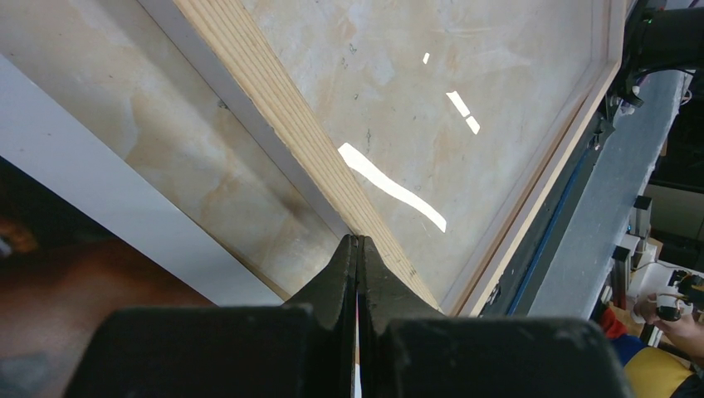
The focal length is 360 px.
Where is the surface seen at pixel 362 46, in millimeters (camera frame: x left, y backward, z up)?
(-2, -149, 64)

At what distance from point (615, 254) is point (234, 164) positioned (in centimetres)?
85.0

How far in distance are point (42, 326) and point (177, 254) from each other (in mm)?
37

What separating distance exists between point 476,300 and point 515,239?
63 millimetres

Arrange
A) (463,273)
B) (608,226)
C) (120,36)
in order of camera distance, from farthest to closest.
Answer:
(608,226) → (463,273) → (120,36)

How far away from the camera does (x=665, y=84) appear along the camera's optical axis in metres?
0.644

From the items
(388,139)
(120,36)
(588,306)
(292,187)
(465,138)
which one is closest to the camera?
(120,36)

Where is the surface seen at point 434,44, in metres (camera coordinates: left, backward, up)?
(-0.039, -0.181, 0.078)

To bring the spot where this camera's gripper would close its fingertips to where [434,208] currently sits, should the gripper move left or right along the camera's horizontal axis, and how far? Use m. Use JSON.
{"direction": "right", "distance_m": 0.048}

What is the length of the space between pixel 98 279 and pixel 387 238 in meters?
0.107

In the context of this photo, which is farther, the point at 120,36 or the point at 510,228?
the point at 510,228

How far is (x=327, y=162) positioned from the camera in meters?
0.129

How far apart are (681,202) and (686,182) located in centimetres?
19.0

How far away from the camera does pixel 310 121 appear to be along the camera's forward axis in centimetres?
12.1

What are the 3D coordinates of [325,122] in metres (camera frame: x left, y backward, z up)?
(0.013, -0.147, 0.031)

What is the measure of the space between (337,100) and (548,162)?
243 millimetres

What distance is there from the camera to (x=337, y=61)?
14.3 cm

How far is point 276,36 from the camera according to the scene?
0.400 feet

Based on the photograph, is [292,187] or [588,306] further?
[588,306]

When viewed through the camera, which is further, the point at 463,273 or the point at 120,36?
the point at 463,273

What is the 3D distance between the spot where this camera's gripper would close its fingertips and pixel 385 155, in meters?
0.052

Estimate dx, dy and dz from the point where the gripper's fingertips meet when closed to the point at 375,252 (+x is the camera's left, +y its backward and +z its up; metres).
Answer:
(-0.006, 0.028, 0.001)

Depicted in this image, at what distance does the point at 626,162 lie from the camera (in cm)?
58.6

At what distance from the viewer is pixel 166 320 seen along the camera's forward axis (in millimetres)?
33

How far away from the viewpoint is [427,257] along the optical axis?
9.16 inches

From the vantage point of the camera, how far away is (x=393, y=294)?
8.5 centimetres

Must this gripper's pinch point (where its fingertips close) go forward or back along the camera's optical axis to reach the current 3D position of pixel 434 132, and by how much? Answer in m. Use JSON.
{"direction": "forward", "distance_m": 0.052}
